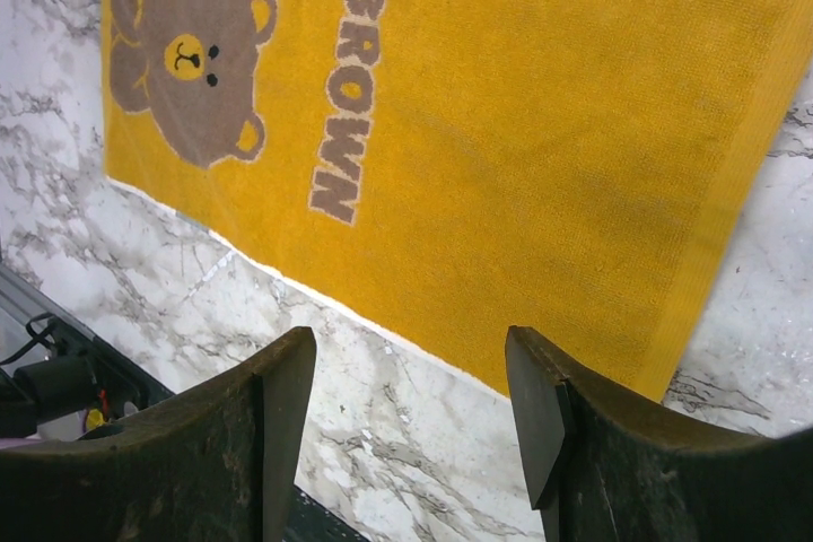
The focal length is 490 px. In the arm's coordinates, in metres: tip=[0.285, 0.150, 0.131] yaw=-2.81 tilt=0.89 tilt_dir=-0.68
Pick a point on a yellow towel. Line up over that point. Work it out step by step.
Yellow towel: pixel (478, 160)
Going straight down, the gripper lands at: (543, 279)
Gap right in the picture ≈ -0.035 m
Gap up in the picture ≈ 0.060 m
Picture right, in the arm's axes = (cos(yaw), sin(yaw)) = (cos(-2.81), sin(-2.81)) = (-0.946, -0.326)
Picture up, in the arm's axes = (-sin(yaw), cos(yaw)) = (0.326, -0.946)
Move = gap right · picture right + gap up · picture up = -0.035 · (-0.946, -0.326) + 0.060 · (0.326, -0.946) = (0.053, -0.045) m
New position = tip + move = (0.285, 0.150) + (0.053, -0.045) = (0.338, 0.105) m
Distance to move = √(0.053² + (-0.045)²) = 0.070 m
Lined up to begin with (within 0.02 m)? 0.070 ≥ 0.02, so no
